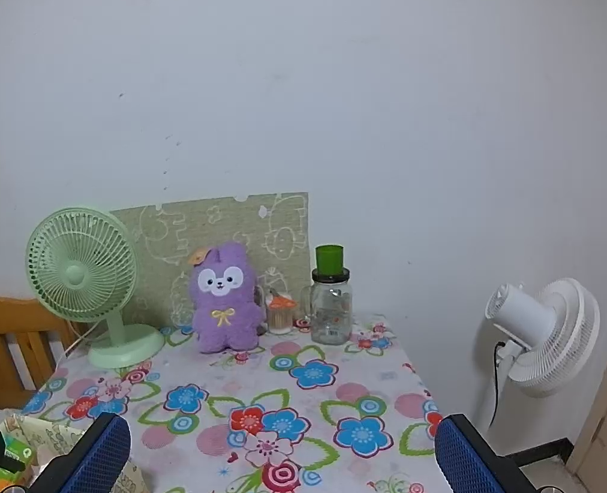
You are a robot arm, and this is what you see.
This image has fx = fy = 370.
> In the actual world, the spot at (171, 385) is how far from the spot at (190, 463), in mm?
Roughly 205 millimeters.
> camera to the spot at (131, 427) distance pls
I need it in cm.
Somewhere near 47 centimeters.
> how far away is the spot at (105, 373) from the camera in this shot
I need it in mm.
618 millimeters.
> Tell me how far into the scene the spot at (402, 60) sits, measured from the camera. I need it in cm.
The camera is 74 centimeters from the spot at (402, 60).
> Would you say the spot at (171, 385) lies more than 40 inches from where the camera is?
no
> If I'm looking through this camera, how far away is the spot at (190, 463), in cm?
Close to 40 centimeters.
